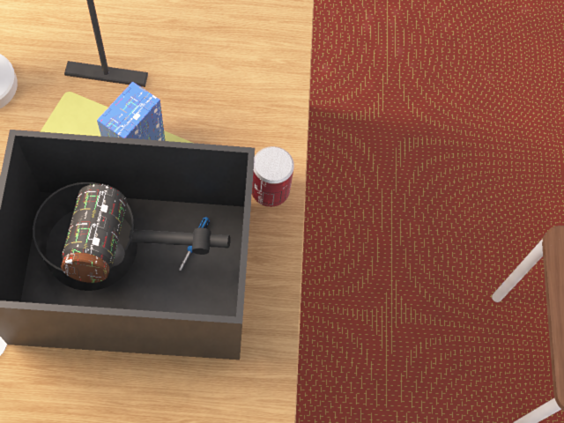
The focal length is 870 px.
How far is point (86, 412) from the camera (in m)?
1.460
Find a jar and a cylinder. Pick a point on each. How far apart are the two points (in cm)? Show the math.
Jar: pixel (93, 233), depth ≈ 135.9 cm
Cylinder: pixel (201, 241), depth ≈ 145.3 cm
Difference across the image ≈ 16.0 cm
Depth difference = 145.3 − 135.9 = 9.4 cm
Distance = √(difference across the image² + depth difference²) = √(16.0² + 9.4²) = 18.6 cm
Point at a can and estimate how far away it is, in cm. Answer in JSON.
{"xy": [272, 176], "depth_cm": 153.6}
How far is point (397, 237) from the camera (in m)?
2.513
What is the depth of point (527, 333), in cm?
242.0
